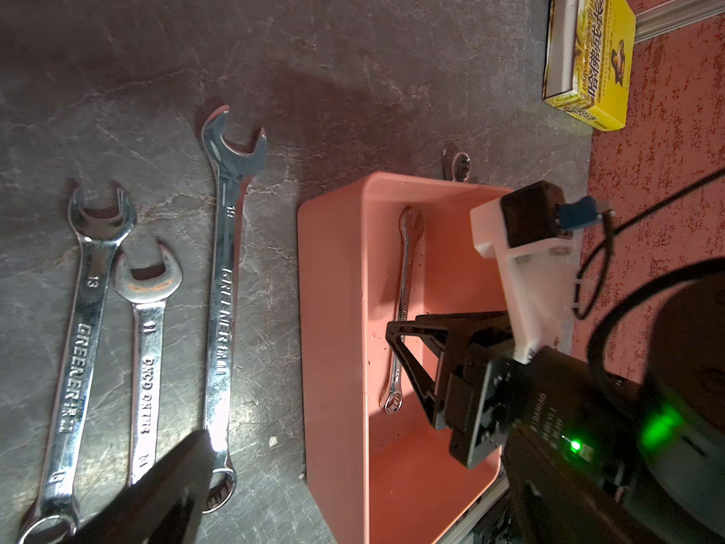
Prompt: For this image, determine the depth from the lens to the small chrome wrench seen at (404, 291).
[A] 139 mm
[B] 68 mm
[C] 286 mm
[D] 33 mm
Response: C

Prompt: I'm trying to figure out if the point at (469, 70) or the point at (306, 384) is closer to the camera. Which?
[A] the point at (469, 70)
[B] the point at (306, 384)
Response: B

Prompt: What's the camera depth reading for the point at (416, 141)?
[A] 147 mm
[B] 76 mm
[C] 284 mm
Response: C

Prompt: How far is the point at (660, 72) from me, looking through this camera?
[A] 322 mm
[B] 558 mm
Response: B

